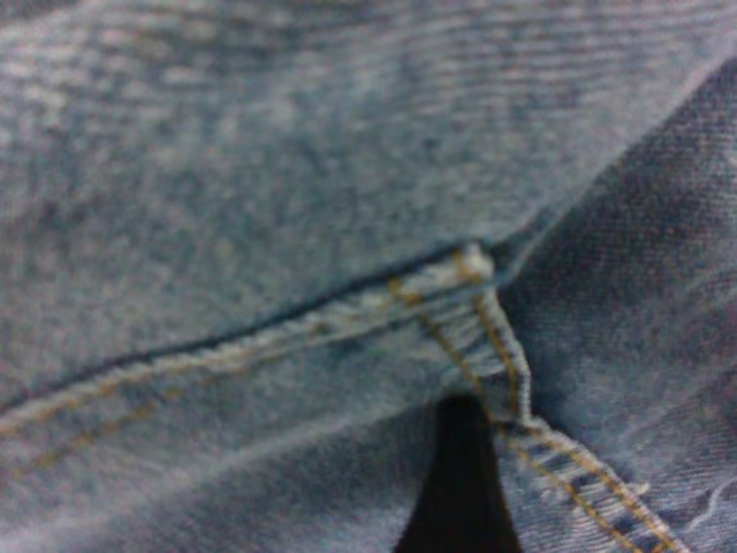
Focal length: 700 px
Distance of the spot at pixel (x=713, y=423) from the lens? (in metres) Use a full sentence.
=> Relative to the camera, the spot at pixel (x=713, y=423) sits at a depth of 0.121 metres.
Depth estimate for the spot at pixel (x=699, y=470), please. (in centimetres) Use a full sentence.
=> Measured from the camera, the spot at pixel (x=699, y=470) is 12.6 centimetres away.
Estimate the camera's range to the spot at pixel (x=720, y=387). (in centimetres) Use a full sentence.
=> The distance between the lens and the spot at pixel (x=720, y=387) is 11.7 centimetres.
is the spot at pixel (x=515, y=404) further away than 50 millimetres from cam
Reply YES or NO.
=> YES
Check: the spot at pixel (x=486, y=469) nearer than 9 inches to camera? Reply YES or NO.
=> YES
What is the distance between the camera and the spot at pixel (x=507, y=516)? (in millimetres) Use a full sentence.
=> Measured from the camera, the spot at pixel (x=507, y=516) is 88 millimetres away.
